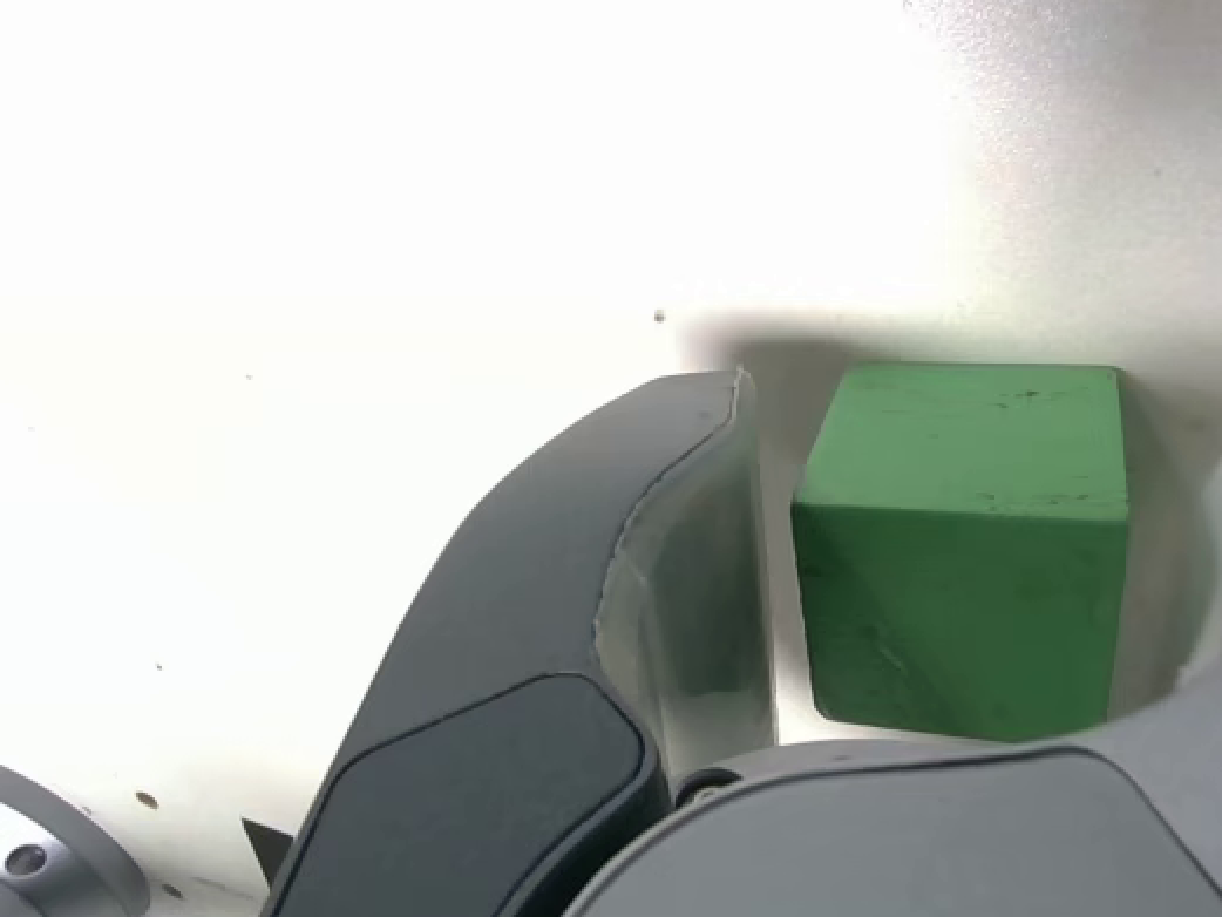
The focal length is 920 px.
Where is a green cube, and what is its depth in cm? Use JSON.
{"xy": [962, 498], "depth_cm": 10.9}
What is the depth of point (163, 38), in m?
0.15
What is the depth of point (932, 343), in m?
0.14
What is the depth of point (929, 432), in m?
0.12
